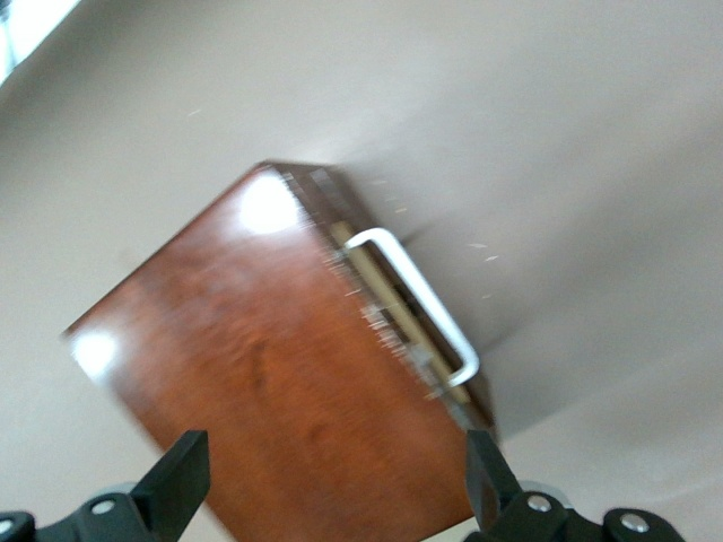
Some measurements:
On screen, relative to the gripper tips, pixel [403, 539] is lower.
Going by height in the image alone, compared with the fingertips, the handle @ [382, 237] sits higher.
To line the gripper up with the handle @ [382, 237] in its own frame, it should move 3cm right and 8cm up.
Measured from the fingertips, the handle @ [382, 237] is 24cm away.
